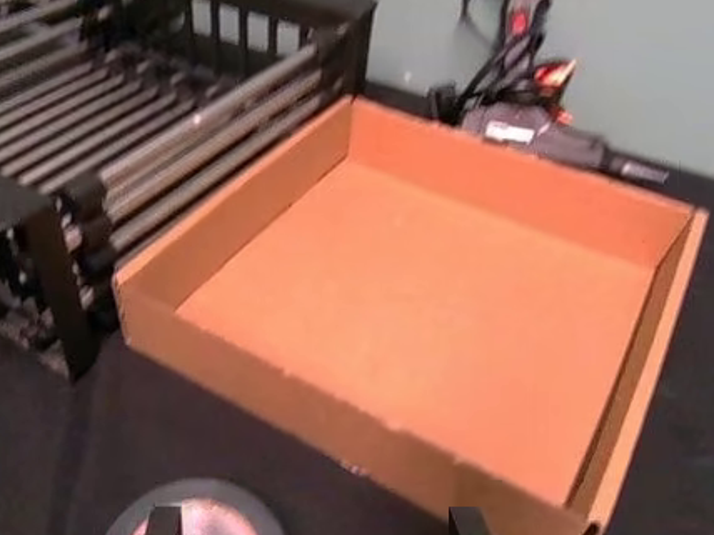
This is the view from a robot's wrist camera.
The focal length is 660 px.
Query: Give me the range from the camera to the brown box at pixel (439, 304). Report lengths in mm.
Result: I'd estimate 321 mm.
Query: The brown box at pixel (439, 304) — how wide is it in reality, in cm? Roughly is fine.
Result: About 20 cm across.
